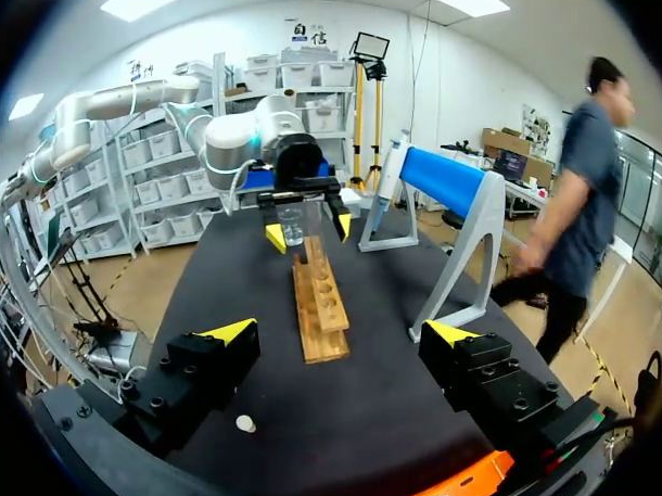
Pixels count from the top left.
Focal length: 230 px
Operator: Please compute the straight-line distance between the spot at 304,398 and the stopper at 244,423.
Robot: 3.7 inches.
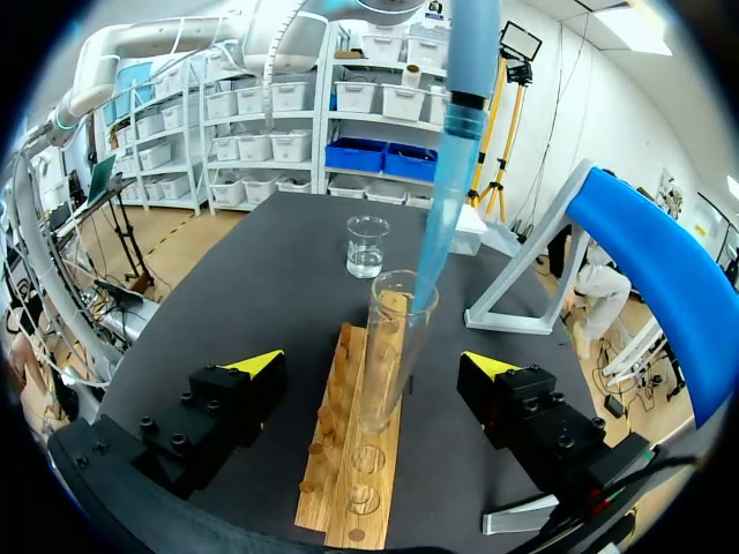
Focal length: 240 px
Operator: Please compute the straight-line distance between the spot at 418,238 and the wooden rack at 348,463.
Robot: 18.0 inches.
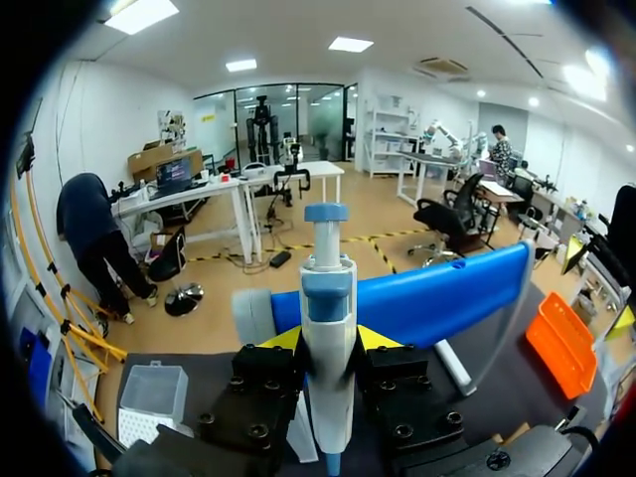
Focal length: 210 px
Operator: Please compute the straight-line distance between the pipette at 326,283 and the blue stand at 437,298.
Robot: 3.3 inches.
